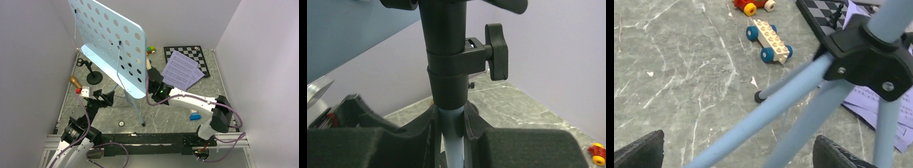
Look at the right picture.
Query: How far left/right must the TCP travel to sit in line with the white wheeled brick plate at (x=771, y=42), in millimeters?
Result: Probably 45 millimeters right.
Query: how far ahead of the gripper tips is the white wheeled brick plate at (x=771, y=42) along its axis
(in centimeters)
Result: 37 centimeters along the approach axis.
